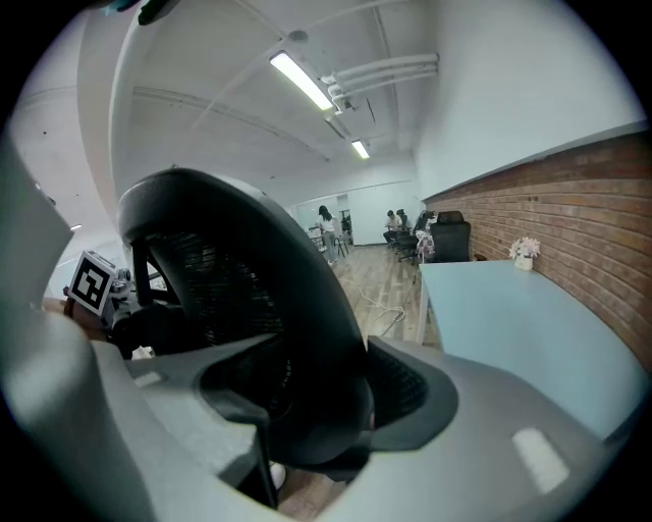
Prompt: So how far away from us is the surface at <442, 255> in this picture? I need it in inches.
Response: 70.1in

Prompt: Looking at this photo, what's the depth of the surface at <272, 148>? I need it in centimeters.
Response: 364.8cm

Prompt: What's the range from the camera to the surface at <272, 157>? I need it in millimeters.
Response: 4153mm

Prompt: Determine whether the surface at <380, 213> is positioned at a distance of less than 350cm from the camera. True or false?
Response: False

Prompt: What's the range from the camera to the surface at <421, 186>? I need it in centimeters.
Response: 407.6cm

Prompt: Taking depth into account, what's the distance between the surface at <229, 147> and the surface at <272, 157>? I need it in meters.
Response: 1.476m

